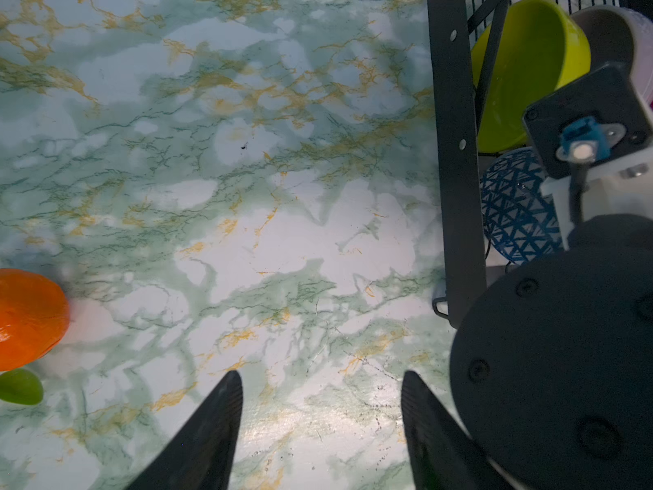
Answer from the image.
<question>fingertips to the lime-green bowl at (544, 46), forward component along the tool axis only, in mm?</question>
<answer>197 mm</answer>
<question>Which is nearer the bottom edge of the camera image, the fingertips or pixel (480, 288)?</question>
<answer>the fingertips</answer>
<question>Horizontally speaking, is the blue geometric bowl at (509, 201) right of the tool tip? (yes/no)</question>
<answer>yes</answer>
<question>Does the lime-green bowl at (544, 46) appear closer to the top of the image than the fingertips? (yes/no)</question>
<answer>yes</answer>
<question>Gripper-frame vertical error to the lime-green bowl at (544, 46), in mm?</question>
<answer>up by 113 mm</answer>
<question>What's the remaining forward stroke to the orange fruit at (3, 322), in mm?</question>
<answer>66 mm</answer>
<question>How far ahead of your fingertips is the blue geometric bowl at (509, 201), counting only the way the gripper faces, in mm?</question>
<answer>168 mm</answer>
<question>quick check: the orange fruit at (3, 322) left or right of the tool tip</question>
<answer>left</answer>
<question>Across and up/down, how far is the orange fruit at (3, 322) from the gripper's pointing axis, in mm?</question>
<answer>left by 195 mm; down by 37 mm</answer>
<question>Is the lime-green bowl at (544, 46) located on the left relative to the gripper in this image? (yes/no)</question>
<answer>no</answer>
